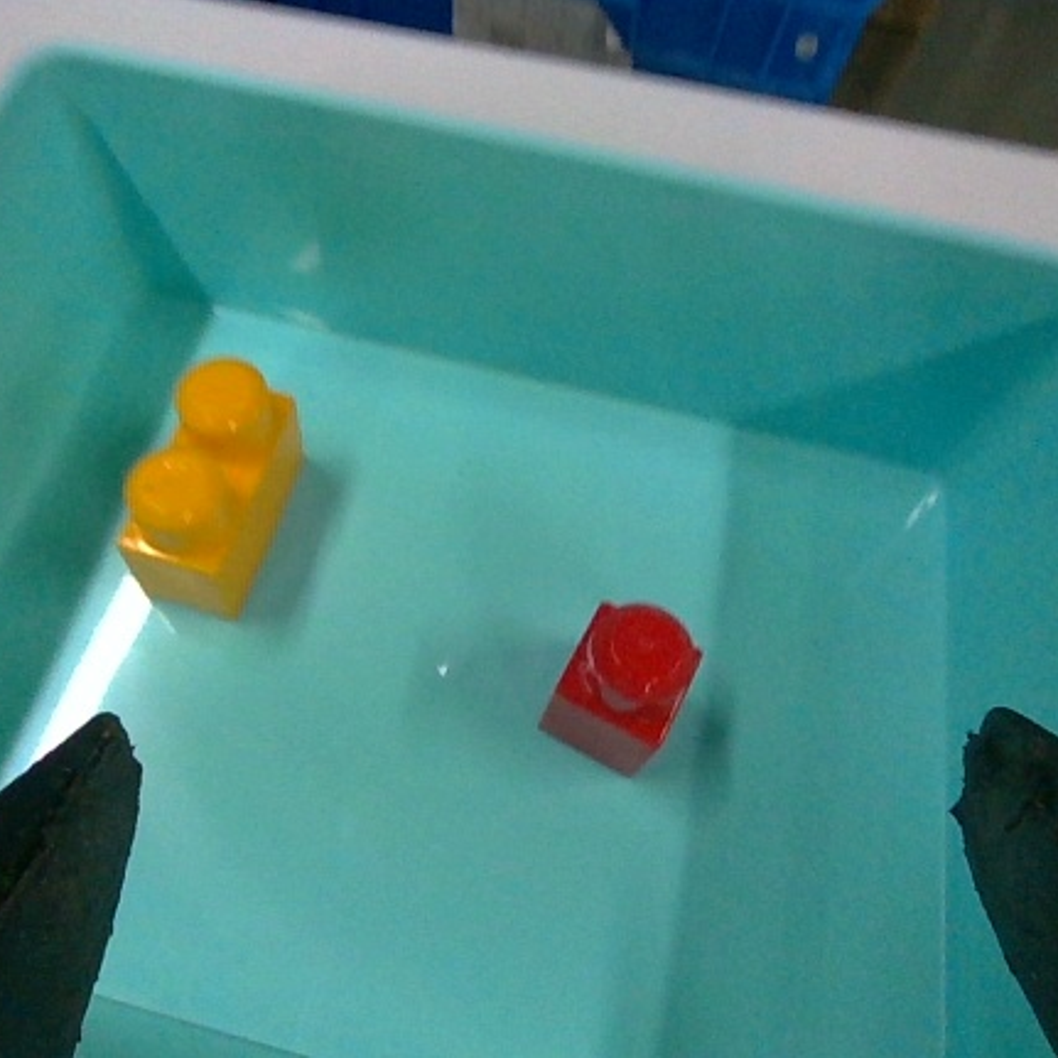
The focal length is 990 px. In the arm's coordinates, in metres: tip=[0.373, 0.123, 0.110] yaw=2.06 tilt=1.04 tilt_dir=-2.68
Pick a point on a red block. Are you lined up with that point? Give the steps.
Red block: pixel (622, 681)
Going straight down, the gripper lands at: (455, 927)
Offset right in the image ≈ 0.038 m
Offset up in the image ≈ 0.051 m
Image right, in the arm's axes = (cos(yaw), sin(yaw)) = (cos(2.06), sin(2.06)) = (-0.470, 0.883)
Image up, in the arm's axes = (-sin(yaw), cos(yaw)) = (-0.883, -0.470)
Move = offset right × image right + offset up × image up = 0.038 × (-0.470, 0.883) + 0.051 × (-0.883, -0.470) = (-0.063, 0.010) m
Target = tip + move = (0.373, 0.123) + (-0.063, 0.010) = (0.310, 0.133) m
Distance to move = √((-0.063)² + 0.010²) = 0.064 m
Lined up (within 0.02 m)? 0.064 ≥ 0.02, so no
